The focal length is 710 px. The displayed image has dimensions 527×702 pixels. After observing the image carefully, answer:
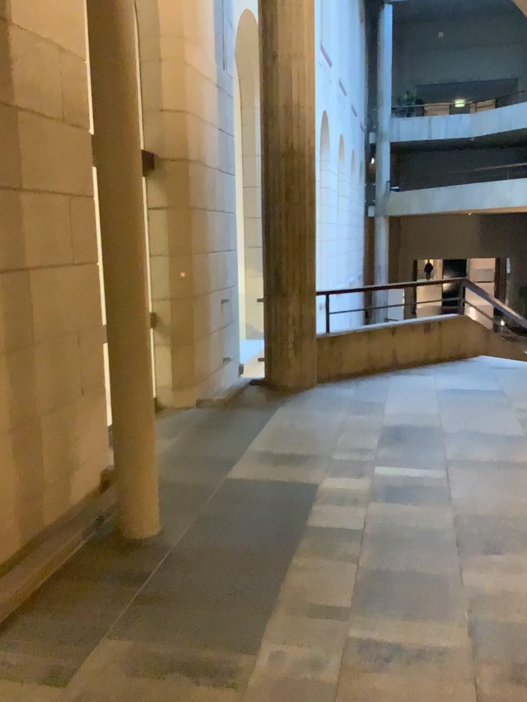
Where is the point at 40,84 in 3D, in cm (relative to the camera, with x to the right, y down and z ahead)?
(-116, -138, 367)

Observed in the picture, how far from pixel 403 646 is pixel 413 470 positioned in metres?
1.96

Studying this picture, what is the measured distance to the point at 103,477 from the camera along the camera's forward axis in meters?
4.30

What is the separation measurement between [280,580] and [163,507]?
3.45 ft

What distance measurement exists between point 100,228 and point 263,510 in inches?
68.5

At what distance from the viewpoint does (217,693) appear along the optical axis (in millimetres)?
2342

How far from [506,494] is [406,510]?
648 millimetres

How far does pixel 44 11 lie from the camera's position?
12.0ft

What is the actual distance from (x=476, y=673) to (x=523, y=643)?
28 centimetres

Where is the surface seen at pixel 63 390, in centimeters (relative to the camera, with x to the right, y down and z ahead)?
(-111, 22, 392)

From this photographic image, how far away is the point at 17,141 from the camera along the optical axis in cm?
340

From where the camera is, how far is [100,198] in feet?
11.1

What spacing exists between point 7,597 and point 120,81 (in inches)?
90.7

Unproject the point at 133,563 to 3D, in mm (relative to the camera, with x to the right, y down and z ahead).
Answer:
(-603, 989, 3294)

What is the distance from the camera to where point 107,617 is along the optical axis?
111 inches

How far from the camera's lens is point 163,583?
3.10 metres

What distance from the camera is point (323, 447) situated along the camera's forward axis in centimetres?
499

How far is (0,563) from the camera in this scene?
10.8ft
